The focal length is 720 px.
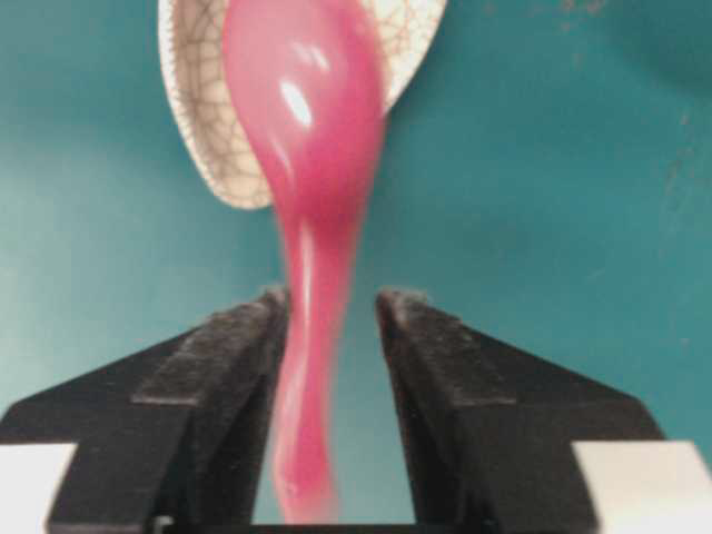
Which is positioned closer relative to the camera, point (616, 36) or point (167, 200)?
point (167, 200)

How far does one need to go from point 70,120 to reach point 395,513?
0.622 feet

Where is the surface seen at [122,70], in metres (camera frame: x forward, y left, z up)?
(0.176, 0.056, 0.051)

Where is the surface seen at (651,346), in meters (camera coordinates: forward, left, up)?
(0.302, -0.125, -0.029)

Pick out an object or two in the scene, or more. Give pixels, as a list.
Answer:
- spoon (306, 100)

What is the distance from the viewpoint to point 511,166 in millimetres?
235

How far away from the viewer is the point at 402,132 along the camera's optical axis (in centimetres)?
21.4

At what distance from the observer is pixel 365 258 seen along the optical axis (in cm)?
22.8

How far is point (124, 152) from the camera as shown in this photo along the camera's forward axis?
185mm

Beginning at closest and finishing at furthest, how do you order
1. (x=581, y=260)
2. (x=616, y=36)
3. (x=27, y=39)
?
1. (x=27, y=39)
2. (x=616, y=36)
3. (x=581, y=260)

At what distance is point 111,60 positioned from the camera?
0.571ft

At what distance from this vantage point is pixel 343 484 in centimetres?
26.5

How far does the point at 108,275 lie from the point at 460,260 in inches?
4.46

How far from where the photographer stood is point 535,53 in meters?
0.219

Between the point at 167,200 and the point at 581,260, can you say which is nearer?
the point at 167,200

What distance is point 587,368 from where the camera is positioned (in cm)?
29.2

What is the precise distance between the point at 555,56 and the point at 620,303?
10.8 centimetres

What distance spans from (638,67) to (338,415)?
0.503 ft
